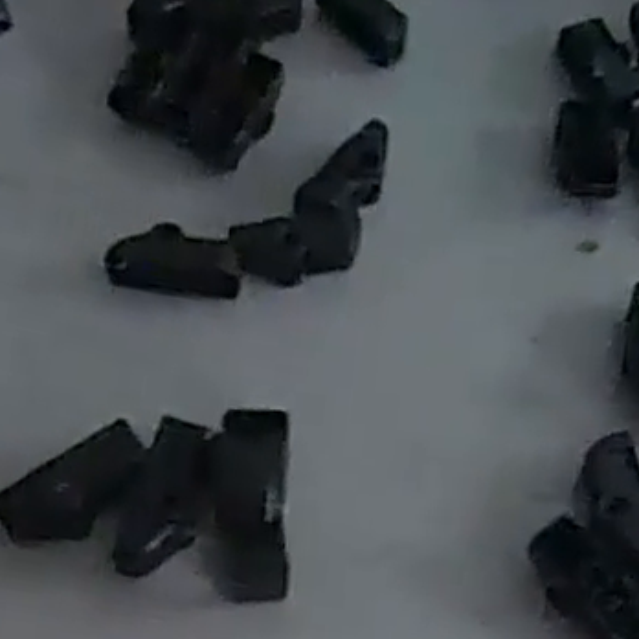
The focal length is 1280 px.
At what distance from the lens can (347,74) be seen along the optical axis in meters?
0.51

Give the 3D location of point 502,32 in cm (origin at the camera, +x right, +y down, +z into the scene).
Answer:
(7.3, -11.4, 52.0)

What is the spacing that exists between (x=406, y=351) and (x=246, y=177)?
8.9 centimetres

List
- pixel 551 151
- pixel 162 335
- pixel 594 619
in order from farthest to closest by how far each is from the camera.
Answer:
pixel 551 151
pixel 162 335
pixel 594 619

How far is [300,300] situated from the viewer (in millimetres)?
454

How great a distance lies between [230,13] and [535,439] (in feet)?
0.69

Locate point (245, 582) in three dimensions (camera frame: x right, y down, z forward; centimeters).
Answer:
(-2.3, 8.1, 38.9)

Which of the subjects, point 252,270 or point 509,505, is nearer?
point 509,505

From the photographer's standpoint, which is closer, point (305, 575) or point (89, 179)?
point (305, 575)

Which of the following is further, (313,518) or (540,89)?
(540,89)

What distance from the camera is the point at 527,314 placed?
0.45 metres

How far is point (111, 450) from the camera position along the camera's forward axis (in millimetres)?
399

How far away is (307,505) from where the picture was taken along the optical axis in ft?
1.34

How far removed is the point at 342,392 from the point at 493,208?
94 mm

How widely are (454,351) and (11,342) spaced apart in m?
0.15

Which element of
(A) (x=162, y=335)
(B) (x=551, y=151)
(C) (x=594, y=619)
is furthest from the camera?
(B) (x=551, y=151)

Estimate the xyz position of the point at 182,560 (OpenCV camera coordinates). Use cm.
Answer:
(-4.2, 7.4, 39.2)

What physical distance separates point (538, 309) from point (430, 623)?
12.6cm

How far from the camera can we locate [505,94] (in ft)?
1.64

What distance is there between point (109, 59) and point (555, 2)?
179 millimetres

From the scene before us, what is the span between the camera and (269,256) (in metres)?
0.45

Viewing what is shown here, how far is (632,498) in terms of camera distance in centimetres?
39.5

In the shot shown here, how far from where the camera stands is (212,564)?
39.1cm
